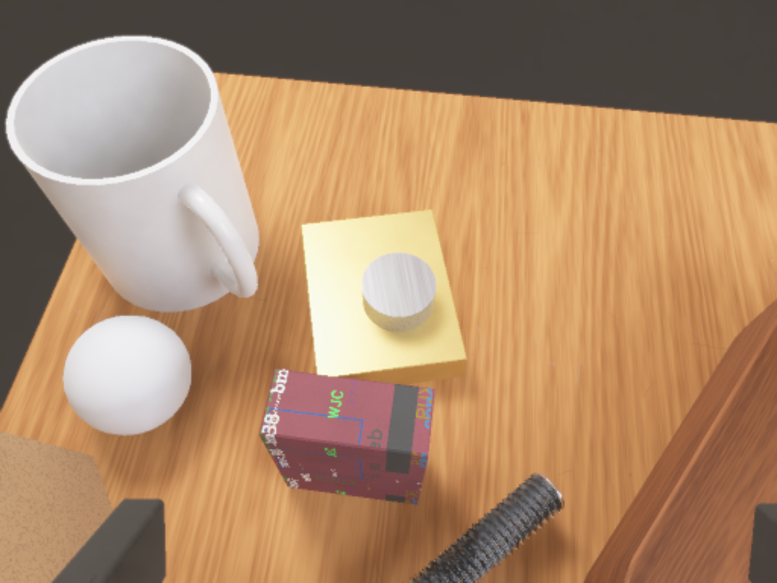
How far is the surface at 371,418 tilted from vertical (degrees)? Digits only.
90
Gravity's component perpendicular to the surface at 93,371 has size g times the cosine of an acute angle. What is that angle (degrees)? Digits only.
22
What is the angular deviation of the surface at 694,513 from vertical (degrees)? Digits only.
90
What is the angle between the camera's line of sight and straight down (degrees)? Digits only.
30
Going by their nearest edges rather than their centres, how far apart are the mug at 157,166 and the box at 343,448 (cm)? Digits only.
5.9
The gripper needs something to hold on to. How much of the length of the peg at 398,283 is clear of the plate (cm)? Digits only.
1.7
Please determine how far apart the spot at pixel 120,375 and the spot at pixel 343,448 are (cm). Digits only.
11.1
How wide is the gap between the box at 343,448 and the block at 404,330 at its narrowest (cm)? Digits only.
2.1
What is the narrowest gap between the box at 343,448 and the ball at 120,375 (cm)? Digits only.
5.4
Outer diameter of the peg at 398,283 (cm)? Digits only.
3.7
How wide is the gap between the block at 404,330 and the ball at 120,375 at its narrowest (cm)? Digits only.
6.0
